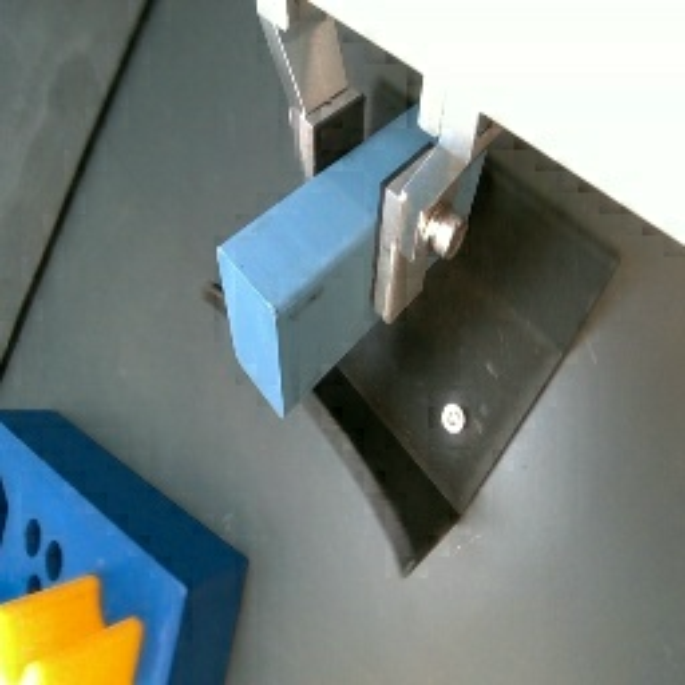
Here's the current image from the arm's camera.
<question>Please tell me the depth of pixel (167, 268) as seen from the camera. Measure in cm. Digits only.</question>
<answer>30.7</answer>
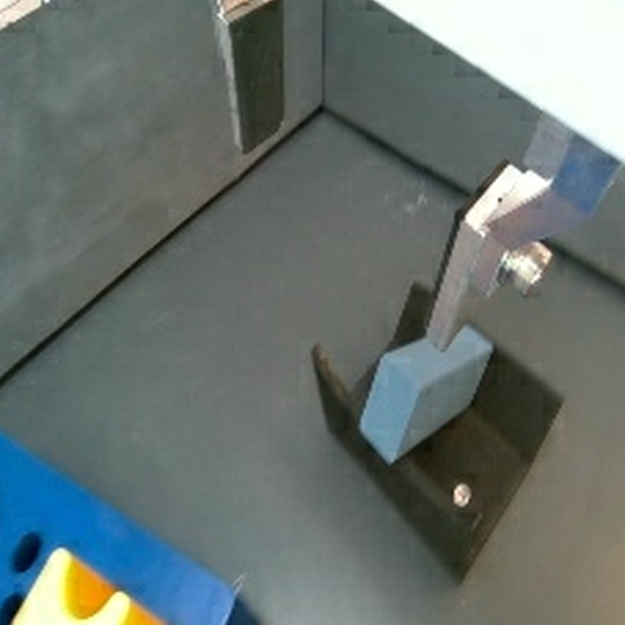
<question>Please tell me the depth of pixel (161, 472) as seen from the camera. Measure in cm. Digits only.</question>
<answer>33.5</answer>
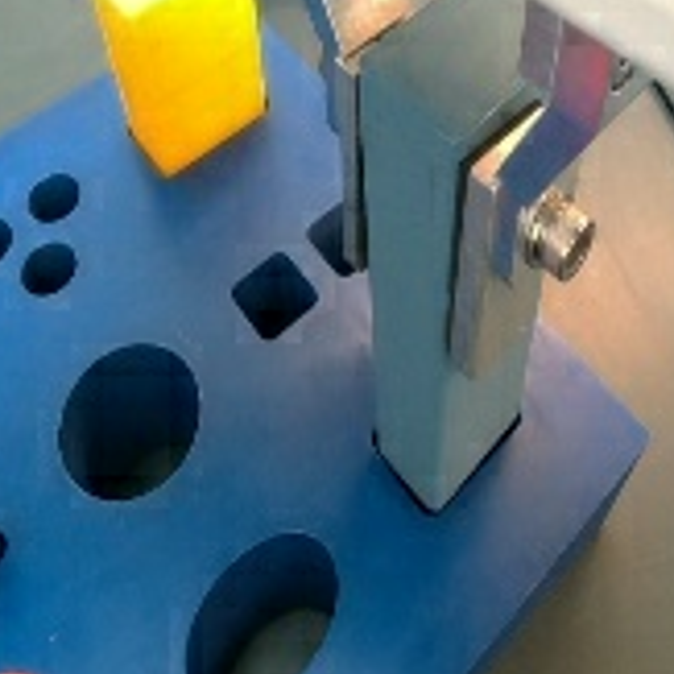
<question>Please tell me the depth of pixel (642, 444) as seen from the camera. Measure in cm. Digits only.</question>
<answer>19.7</answer>
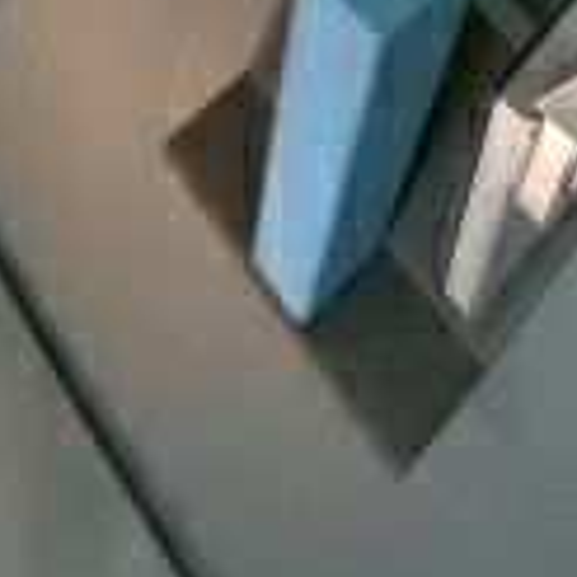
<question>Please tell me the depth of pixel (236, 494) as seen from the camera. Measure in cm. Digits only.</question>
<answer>31.1</answer>
